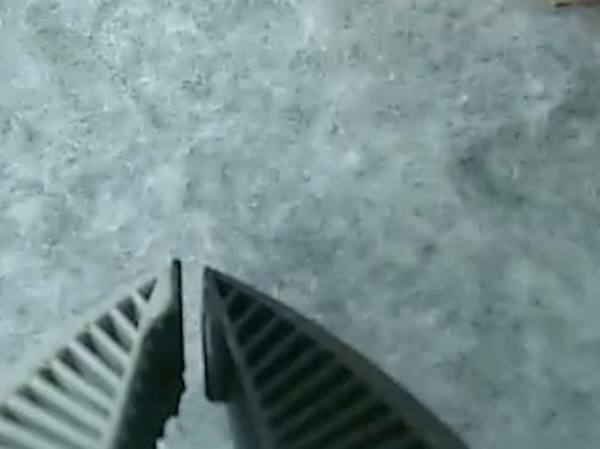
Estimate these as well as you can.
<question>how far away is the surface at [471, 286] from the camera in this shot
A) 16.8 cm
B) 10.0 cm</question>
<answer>A)</answer>
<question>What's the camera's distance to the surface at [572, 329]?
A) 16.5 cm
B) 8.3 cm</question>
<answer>A)</answer>
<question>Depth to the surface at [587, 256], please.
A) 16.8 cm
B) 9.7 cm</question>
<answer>A)</answer>
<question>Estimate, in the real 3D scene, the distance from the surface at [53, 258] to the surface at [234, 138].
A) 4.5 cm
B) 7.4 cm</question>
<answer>A)</answer>
